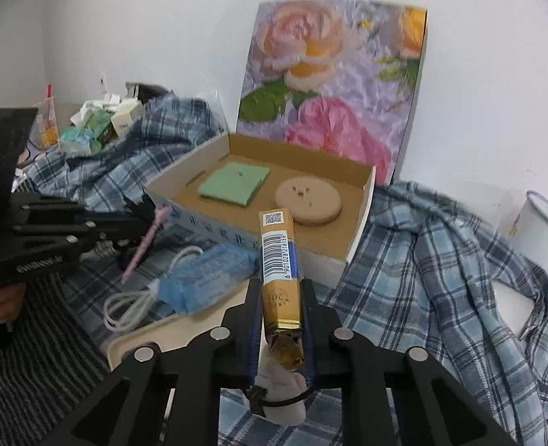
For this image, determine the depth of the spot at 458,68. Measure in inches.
9.4 in
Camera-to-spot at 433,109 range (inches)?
11.8 in
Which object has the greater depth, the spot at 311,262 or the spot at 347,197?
the spot at 347,197
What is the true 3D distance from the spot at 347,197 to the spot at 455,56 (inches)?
11.4 in
